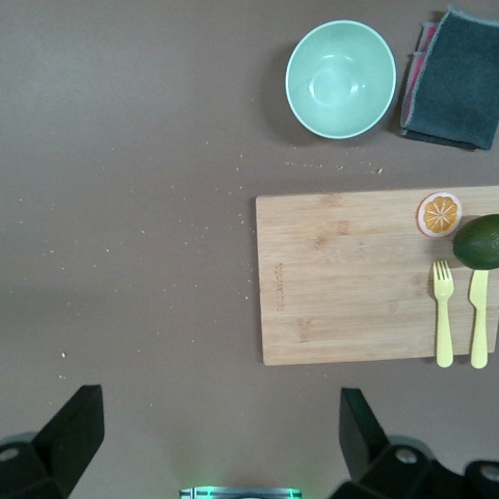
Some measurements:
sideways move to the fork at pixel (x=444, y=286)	right 27cm
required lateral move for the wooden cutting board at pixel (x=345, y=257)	right
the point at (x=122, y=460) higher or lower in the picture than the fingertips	lower
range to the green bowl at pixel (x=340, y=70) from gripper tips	42cm
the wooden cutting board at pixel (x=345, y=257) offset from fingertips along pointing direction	36cm
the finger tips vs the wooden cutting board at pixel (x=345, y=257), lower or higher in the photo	lower
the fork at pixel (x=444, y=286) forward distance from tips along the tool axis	36cm
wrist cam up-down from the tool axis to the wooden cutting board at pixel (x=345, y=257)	up 1cm
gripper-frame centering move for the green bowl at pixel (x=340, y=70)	right 12cm, then up 23cm
